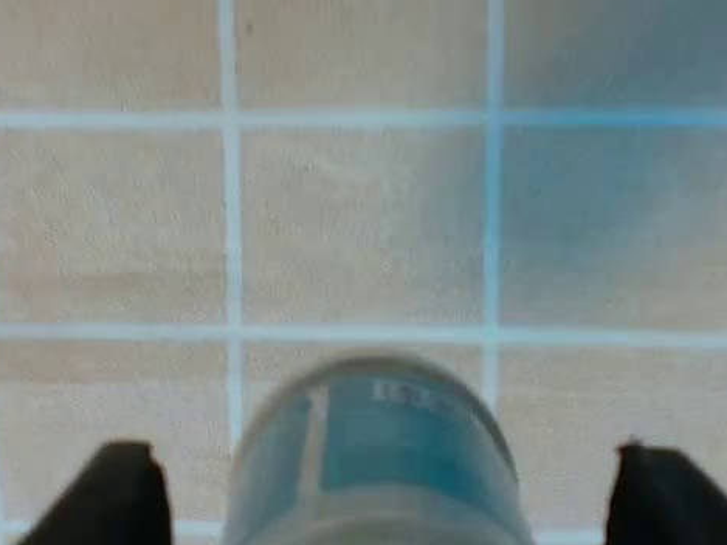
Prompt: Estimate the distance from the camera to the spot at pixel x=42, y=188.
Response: 26.2 centimetres

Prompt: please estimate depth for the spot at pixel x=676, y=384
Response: 25.9 centimetres

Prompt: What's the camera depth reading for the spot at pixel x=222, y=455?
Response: 27.2 centimetres

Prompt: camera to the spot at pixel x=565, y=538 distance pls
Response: 26.8 centimetres

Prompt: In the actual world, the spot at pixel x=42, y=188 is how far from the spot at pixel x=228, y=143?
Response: 3.7 centimetres

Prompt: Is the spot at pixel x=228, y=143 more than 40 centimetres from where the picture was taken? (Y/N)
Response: N

